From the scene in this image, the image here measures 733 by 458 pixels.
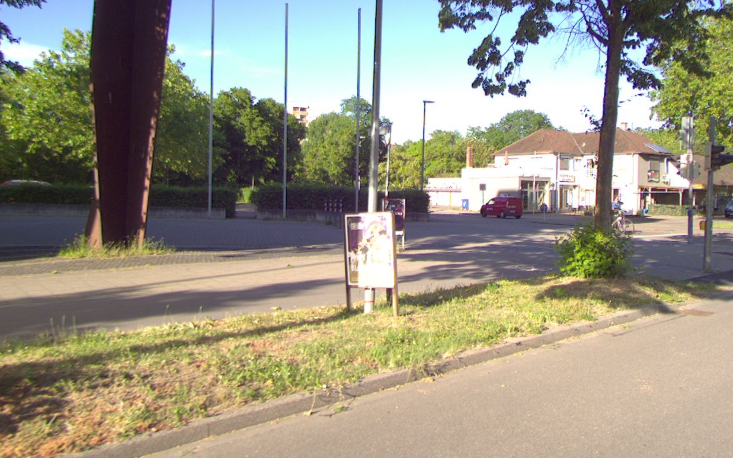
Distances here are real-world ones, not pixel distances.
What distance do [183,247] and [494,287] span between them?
7867 mm

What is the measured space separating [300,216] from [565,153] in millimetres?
47533

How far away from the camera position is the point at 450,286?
30.3 ft

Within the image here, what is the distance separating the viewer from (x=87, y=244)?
11692 mm

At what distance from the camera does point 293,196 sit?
97.4 ft

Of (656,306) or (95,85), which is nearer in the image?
(656,306)

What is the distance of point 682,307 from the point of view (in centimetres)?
881

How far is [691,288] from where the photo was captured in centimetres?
1026

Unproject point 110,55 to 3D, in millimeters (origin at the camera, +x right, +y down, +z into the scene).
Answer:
(-5210, -3391, 11753)

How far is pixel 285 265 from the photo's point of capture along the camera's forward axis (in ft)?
37.0

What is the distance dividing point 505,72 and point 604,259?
377cm

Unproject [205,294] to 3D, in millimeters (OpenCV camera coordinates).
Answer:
(-2242, 866, 8203)

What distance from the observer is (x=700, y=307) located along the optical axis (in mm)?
8761

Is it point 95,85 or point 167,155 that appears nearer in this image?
point 95,85

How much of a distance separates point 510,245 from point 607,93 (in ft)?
24.6

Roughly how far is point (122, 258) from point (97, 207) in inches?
50.8

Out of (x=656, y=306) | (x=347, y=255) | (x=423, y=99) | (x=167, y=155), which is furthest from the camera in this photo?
(x=167, y=155)

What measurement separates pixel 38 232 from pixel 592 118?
15.3m

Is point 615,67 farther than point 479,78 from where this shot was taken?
No

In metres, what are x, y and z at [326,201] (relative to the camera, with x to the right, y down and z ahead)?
(-1.78, -1.19, 26.51)

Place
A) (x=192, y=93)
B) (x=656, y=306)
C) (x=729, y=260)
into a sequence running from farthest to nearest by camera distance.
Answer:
(x=192, y=93)
(x=729, y=260)
(x=656, y=306)

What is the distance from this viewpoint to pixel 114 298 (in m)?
7.60

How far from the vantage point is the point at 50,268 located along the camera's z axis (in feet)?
31.8
